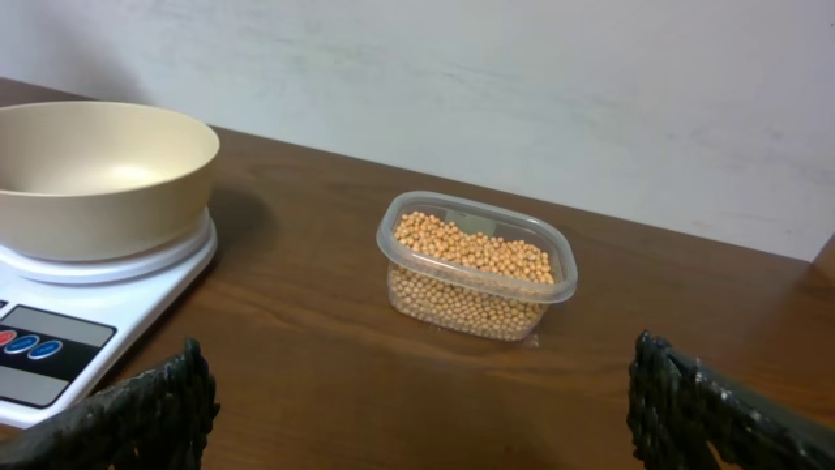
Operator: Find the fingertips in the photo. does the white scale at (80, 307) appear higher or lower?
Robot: Higher.
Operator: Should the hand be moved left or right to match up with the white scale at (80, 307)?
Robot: Left.
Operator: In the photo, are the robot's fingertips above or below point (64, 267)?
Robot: Below.
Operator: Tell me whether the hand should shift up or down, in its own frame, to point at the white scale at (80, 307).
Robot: Down.
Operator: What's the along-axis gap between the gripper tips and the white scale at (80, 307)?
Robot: About 15.4 centimetres.
